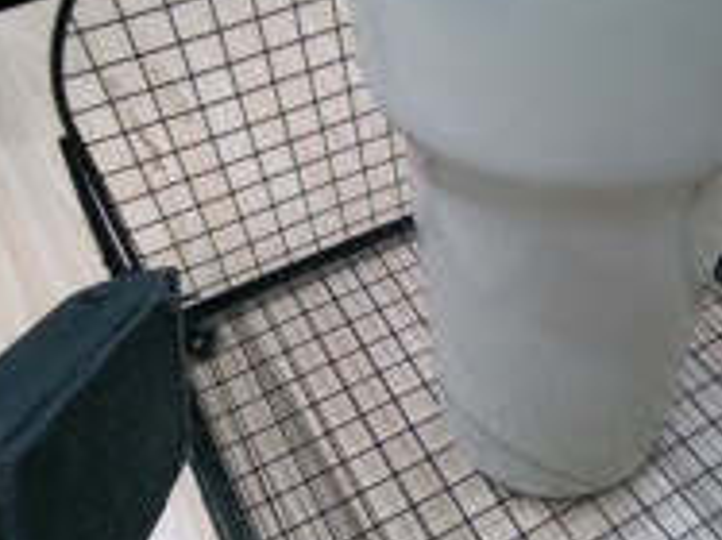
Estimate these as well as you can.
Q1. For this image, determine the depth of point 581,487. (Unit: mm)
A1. Point 581,487 sits about 258 mm away.

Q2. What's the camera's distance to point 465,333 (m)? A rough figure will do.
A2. It's about 0.22 m away.

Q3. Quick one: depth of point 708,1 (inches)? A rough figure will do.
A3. The camera is 5 in from point 708,1.

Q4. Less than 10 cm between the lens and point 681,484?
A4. no

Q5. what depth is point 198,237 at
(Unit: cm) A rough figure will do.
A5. 37 cm or so.

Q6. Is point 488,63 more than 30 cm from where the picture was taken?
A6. no

